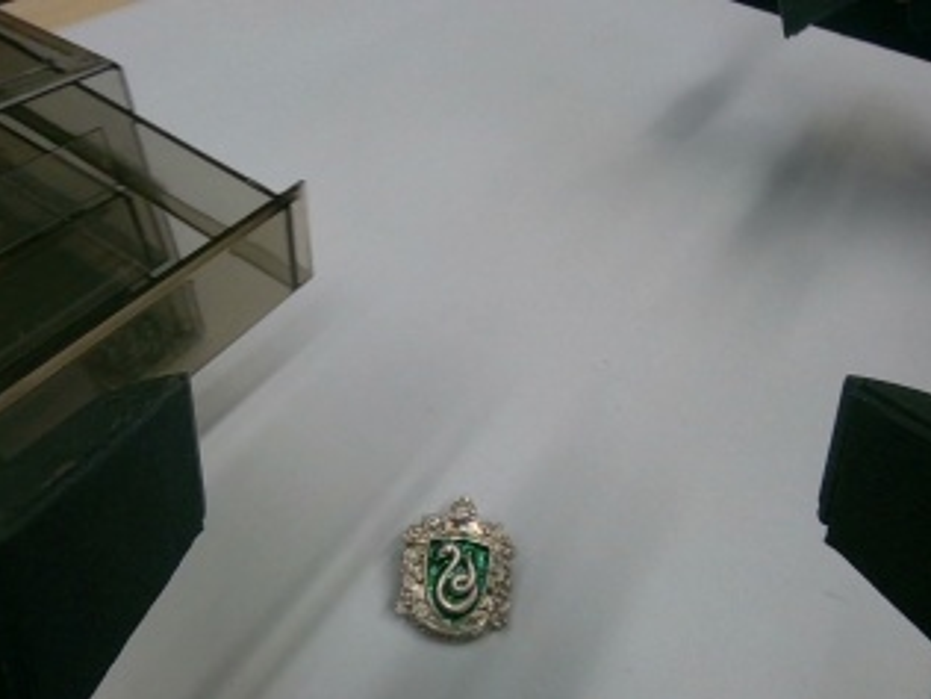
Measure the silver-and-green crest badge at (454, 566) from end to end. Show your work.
True size: about 3.8 cm
Endpoints: (450, 638), (458, 500)
Size in the image = sqrt((458 - 450)^2 + (638 - 500)^2) = 138 px
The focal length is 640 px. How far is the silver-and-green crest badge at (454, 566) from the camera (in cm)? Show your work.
Depth = focal length * true size / size in the image = 640 * 3.8 / 138 = 17.6 cm
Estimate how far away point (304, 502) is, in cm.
20.4
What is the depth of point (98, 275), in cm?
18.8
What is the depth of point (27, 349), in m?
0.179
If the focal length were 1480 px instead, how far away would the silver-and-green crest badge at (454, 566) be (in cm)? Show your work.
Depth = focal length * true size / size in the image = 1480 * 3.8 / 138 = 40.8 cm
